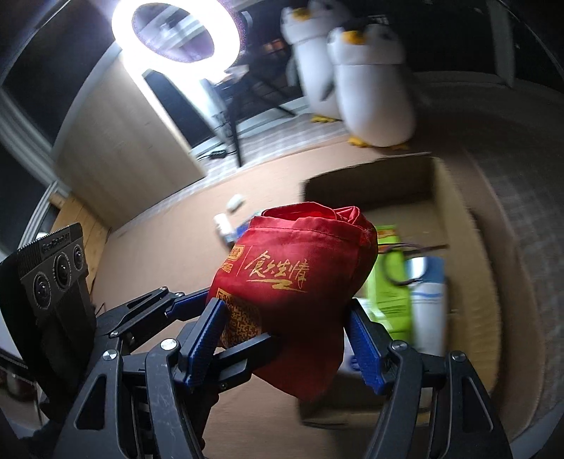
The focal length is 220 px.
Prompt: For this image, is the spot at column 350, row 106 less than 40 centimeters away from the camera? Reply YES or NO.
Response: YES.

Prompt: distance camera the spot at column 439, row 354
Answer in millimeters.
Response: About 134 millimeters.

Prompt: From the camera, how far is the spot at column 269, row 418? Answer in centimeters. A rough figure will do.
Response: About 20 centimeters.

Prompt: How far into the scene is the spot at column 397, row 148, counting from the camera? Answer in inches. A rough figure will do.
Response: About 12 inches.

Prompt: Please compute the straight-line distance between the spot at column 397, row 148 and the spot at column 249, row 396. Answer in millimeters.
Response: About 422 millimeters.

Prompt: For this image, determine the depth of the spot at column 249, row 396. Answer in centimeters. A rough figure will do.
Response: About 22 centimeters.

